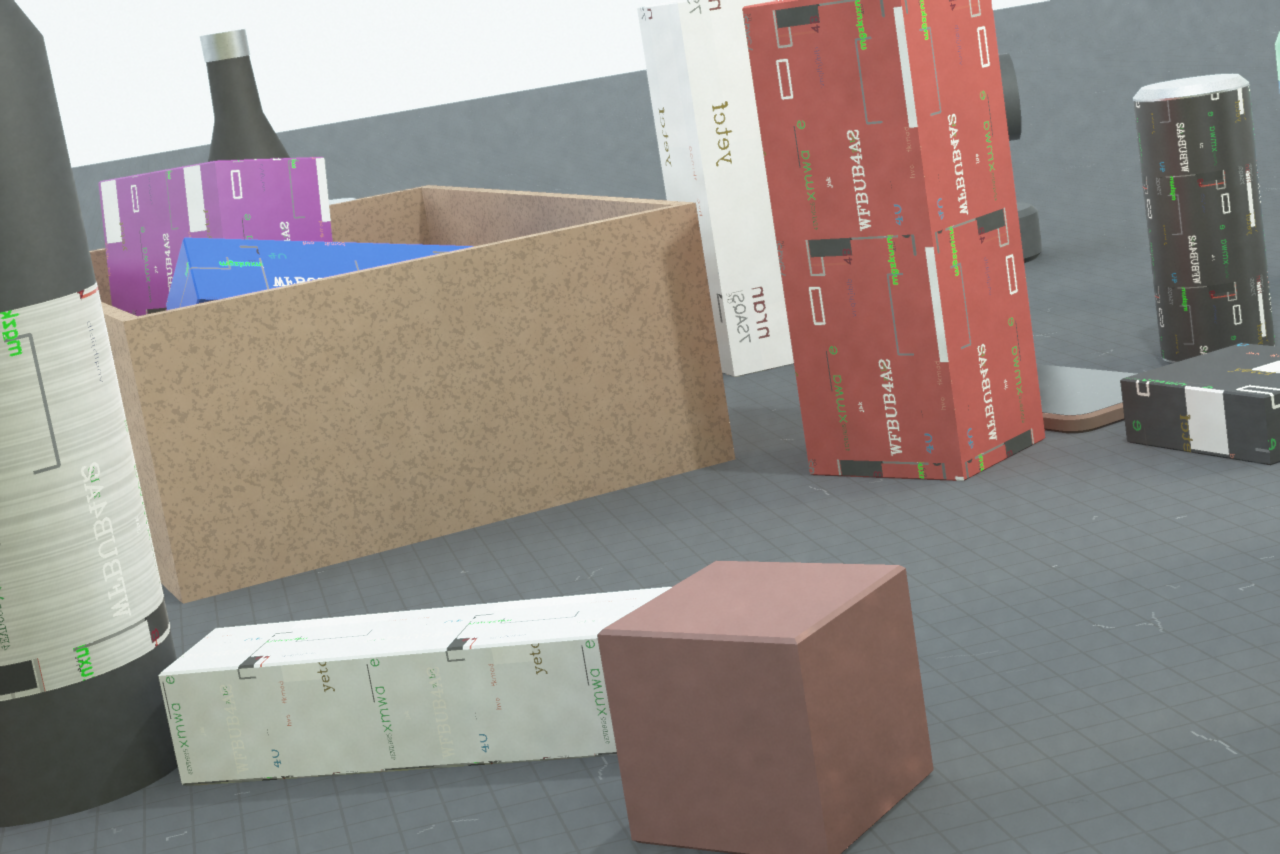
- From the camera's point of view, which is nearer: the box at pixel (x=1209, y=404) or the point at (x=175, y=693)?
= point at (x=175, y=693)
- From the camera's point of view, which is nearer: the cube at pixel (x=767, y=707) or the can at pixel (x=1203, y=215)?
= cube
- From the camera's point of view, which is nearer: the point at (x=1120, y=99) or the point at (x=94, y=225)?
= point at (x=1120, y=99)
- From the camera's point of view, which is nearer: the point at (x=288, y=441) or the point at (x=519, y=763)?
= point at (x=519, y=763)
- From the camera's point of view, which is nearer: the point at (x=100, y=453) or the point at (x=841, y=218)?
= point at (x=100, y=453)
